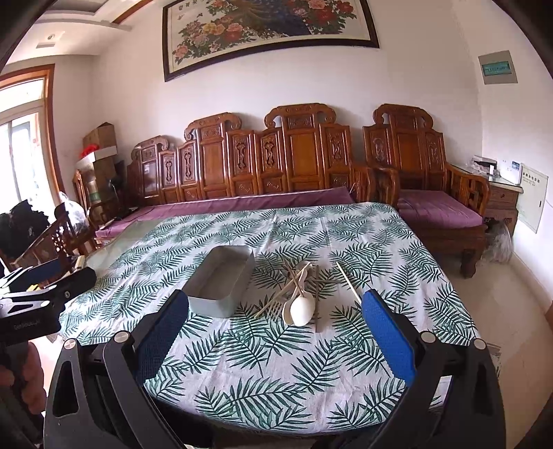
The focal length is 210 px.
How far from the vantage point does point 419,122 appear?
1.170 m

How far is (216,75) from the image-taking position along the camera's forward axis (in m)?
1.318

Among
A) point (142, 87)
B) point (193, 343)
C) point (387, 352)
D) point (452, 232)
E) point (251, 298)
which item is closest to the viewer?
point (387, 352)

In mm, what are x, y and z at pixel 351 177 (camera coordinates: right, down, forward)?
(520, -381, 1356)

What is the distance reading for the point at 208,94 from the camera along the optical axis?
1401 mm

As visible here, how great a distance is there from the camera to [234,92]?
1.374 meters

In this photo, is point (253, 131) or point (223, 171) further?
point (223, 171)

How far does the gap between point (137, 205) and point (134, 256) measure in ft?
4.727

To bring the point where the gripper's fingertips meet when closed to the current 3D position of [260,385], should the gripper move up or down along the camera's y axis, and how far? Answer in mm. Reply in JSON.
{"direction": "down", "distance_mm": 201}

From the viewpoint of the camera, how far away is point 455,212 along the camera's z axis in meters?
0.876

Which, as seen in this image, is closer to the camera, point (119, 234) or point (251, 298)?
point (251, 298)

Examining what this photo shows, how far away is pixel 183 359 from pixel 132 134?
7.244ft

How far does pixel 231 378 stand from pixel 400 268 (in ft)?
1.500

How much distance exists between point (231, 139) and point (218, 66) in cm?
67.1

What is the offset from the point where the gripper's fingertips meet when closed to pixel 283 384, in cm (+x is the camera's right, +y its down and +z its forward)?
(1.1, 19.8, 14.0)

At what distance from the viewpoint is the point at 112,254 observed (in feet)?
2.398

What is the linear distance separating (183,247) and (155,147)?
145.5 cm

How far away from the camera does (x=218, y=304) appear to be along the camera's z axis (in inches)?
15.35

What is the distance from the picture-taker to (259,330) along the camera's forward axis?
0.375 meters

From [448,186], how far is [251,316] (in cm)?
164.0

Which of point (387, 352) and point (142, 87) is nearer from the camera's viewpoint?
point (387, 352)

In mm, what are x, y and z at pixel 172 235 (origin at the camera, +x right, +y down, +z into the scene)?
(-431, 8, 821)

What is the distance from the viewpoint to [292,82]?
1280 millimetres

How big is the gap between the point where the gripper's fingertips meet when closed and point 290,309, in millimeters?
276

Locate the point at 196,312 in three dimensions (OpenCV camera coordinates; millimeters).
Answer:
(-172, 172, 421)

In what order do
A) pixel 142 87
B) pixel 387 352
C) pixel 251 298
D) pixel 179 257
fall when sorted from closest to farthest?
pixel 387 352 < pixel 251 298 < pixel 179 257 < pixel 142 87

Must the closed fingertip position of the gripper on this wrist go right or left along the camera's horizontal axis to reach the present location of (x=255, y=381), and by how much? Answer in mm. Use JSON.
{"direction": "left", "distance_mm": 32}
